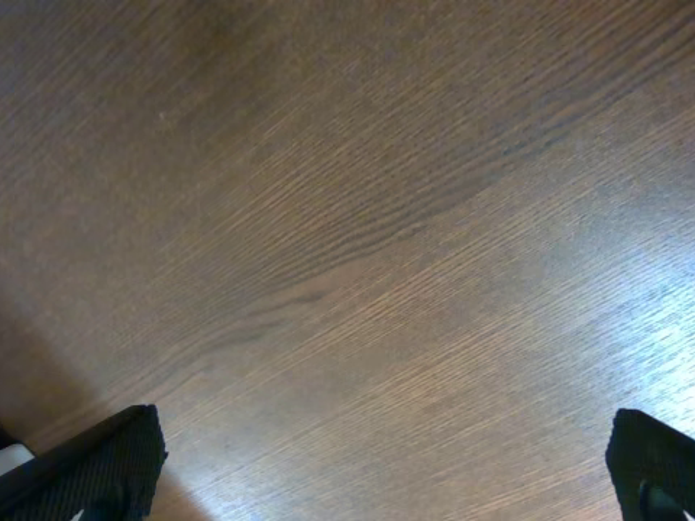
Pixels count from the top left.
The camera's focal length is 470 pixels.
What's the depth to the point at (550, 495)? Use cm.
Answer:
~30.2 cm.
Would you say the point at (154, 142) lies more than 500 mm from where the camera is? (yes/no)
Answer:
No.
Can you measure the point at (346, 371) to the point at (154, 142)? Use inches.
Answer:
~7.3 in.
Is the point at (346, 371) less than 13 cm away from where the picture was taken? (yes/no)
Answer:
No.
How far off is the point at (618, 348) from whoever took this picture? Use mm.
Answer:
~265 mm.
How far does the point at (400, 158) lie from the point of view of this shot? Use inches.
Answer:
~10.3 in.
